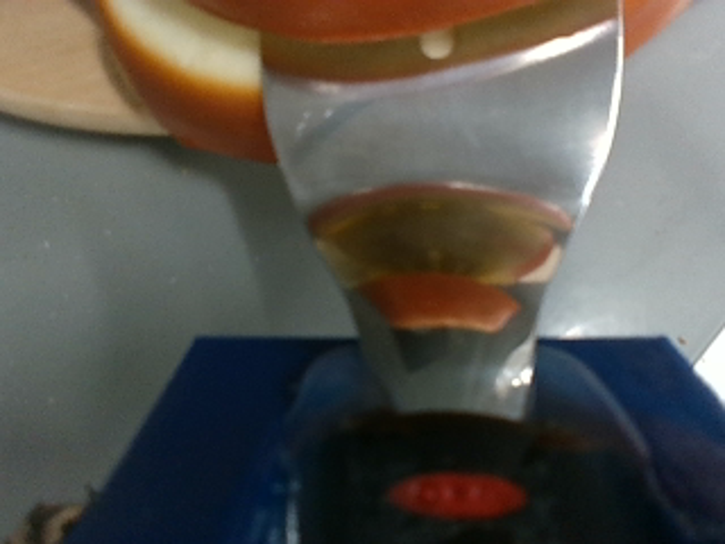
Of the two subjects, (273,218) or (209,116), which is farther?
(273,218)

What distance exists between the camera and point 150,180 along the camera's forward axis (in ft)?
0.387

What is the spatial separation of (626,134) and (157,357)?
86 mm

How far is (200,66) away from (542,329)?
0.066m

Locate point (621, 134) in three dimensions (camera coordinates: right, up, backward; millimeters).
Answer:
(42, 23, -118)

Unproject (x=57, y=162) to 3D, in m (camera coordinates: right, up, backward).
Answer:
(-0.054, 0.019, -0.119)

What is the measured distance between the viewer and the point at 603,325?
11.4 centimetres

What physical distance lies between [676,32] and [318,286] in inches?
2.98

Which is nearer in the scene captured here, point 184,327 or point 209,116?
point 209,116

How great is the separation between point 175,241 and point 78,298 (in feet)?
0.060

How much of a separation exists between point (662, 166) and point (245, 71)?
0.072 m

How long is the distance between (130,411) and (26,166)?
0.150 feet

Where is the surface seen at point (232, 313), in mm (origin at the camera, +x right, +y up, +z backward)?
(-23, -7, -114)

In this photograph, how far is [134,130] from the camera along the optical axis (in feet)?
0.356

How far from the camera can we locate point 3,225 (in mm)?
117

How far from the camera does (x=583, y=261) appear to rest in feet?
0.378

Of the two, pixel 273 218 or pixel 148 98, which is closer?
pixel 148 98

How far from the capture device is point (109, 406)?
0.112m

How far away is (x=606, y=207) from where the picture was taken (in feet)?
0.382

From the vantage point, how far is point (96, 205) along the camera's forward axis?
0.118 m

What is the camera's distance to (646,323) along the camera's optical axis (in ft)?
0.373
